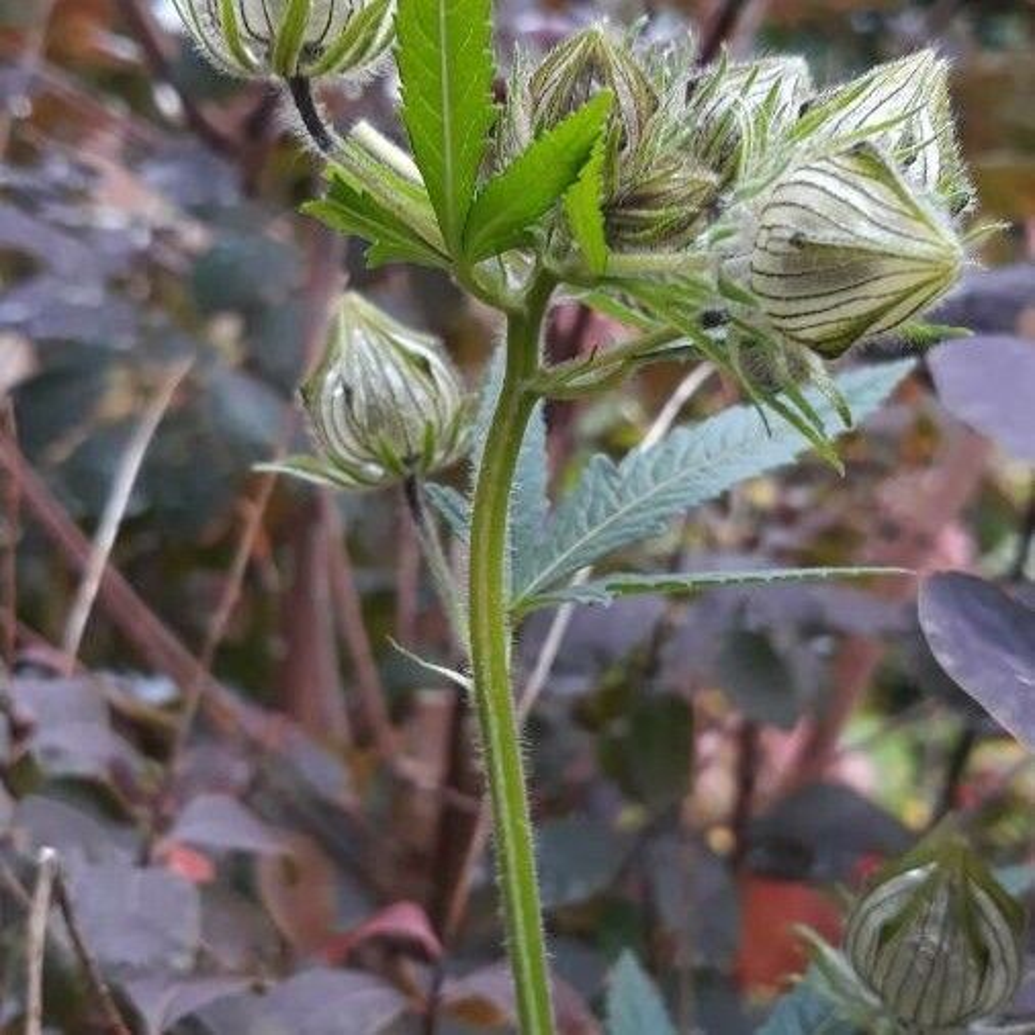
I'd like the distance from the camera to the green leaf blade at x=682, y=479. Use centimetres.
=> 34.7 centimetres
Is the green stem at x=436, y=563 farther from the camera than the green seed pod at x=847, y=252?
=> Yep
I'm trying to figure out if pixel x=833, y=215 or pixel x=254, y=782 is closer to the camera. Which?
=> Pixel x=833, y=215
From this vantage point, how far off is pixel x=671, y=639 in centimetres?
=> 50.9 centimetres
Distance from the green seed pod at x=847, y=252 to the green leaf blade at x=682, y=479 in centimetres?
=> 6.7 centimetres
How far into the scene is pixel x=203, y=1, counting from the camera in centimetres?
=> 31.4 centimetres
